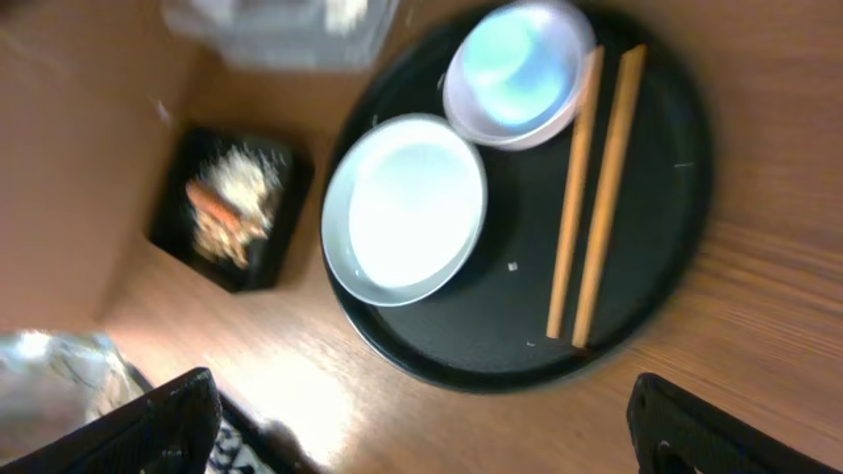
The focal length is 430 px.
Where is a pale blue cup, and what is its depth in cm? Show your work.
Pixel: (516, 73)
Edges: (475, 28), (547, 112)
Apparent size = sqrt((547 - 475)**2 + (112 - 28)**2) = 111 px
True size ~ 9.8 cm
Distance from the camera = focal length * true size / apparent size = 430 * 9.8 / 111 = 38.0 cm
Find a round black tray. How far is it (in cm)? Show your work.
Pixel: (464, 337)
Edges: (417, 376), (693, 84)
Apparent size = sqrt((693 - 417)**2 + (376 - 84)**2) = 402 px
True size ~ 32.4 cm
Distance from the camera = focal length * true size / apparent size = 430 * 32.4 / 402 = 34.7 cm
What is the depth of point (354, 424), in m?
0.423
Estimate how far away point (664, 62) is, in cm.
33.3
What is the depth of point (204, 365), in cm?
56.5
